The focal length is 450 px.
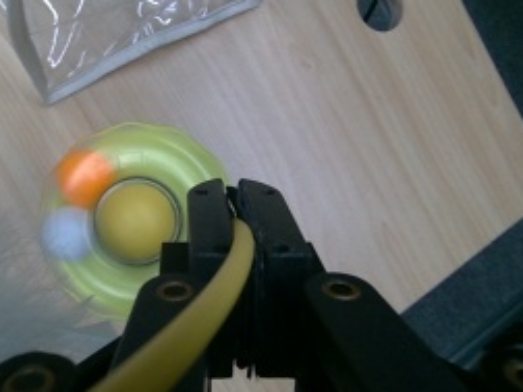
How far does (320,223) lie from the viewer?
0.41 meters

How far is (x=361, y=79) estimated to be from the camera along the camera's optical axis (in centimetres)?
42.8

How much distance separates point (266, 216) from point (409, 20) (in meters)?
0.42

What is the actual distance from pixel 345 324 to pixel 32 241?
0.31m

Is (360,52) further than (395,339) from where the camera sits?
Yes

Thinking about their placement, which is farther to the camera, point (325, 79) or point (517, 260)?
point (517, 260)

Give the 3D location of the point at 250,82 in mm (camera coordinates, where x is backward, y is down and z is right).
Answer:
(-387, -98, -11)

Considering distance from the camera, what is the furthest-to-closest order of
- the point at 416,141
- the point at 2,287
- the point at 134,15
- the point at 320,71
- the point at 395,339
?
the point at 416,141 → the point at 320,71 → the point at 134,15 → the point at 2,287 → the point at 395,339

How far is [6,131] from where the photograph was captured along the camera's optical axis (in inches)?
12.34

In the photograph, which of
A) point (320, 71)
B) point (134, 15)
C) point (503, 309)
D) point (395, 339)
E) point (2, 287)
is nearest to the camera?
point (395, 339)

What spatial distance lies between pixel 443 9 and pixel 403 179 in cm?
17.4

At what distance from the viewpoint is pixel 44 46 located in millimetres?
324

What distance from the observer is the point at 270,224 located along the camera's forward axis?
0.09 metres

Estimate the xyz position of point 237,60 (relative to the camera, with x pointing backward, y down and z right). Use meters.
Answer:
(-0.383, -0.115, -0.021)

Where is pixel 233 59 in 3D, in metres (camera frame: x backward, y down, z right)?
(-0.382, -0.117, -0.024)

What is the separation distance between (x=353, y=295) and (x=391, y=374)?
0.02 meters

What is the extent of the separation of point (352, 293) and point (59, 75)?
32.3cm

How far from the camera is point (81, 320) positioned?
0.33 m

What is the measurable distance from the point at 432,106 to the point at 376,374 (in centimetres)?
43.9

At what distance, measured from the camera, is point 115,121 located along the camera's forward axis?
34.3 cm

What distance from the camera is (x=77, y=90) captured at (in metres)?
0.33

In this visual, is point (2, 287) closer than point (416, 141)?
Yes

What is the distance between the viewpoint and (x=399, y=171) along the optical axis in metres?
0.44
